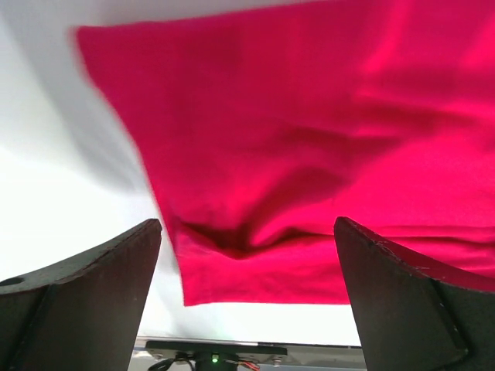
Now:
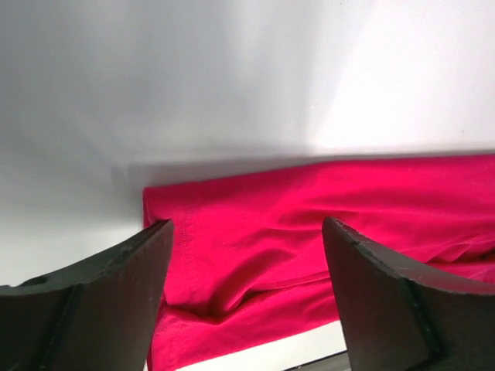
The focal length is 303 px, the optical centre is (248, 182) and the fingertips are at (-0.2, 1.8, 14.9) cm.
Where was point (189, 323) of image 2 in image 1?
[207, 250]
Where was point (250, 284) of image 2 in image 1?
[284, 215]
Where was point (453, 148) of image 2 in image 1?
out of view
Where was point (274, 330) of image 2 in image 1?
[330, 290]
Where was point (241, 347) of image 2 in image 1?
[287, 299]
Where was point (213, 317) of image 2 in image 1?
[239, 250]
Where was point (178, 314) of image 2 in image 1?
[190, 236]
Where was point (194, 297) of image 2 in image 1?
[215, 221]
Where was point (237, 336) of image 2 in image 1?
[281, 285]
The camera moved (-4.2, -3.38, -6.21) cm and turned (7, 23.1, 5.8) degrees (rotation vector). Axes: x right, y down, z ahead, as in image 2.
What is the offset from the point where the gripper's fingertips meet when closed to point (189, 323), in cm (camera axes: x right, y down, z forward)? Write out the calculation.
Match in image 1: (207, 250)
Lens distortion: small
Without the rotation = (207, 250) rotated by (-7, -23.1, -5.8) degrees = (74, 316)
Parallax in x = 74 - 189 = -115 px
Pixels from centre = 74 - 248 = -174 px
Depth = (focal length · move right - pixels from centre · move ahead) / parallax = (303 · (-4.2) - (-174) · (-6.21)) / (-115) = (-1272.6 - 1080.54) / (-115) = -2353.14 / (-115) = 20.5 cm
Right of the camera = (x - centre x) · depth / focal length = (189 - 248) · 20.5 / 303 = -4.0 cm
Down from the camera = (y - centre y) · depth / focal length = (323 - 182) · 20.5 / 303 = 9.5 cm
Offset = (right, down, depth) - fingertips = (-4.0, 9.5, 20.5) - (-0.2, 1.8, 14.9) = (-3.8, 7.7, 5.6) cm
Would closing now pinch that exact spot? no
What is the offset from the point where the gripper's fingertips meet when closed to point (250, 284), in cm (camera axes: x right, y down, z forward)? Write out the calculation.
Match in image 1: (284, 215)
Lens distortion: small
Without the rotation = (284, 215) rotated by (-7, -23.1, -5.8) degrees = (164, 258)
Parallax in x = 164 - 250 = -86 px
Pixels from centre = 164 - 248 = -84 px
Depth = (focal length · move right - pixels from centre · move ahead) / parallax = (303 · (-4.2) - (-84) · (-6.21)) / (-86) = (-1272.6 - 521.64) / (-86) = -1794.24 / (-86) = 20.9 cm
Right of the camera = (x - centre x) · depth / focal length = (250 - 248) · 20.9 / 303 = 0.1 cm
Down from the camera = (y - centre y) · depth / focal length = (284 - 182) · 20.9 / 303 = 7.0 cm
Offset = (right, down, depth) - fingertips = (0.1, 7.0, 20.9) - (-0.2, 1.8, 14.9) = (0.3, 5.2, 6.0) cm
Would closing now pinch that exact spot? no
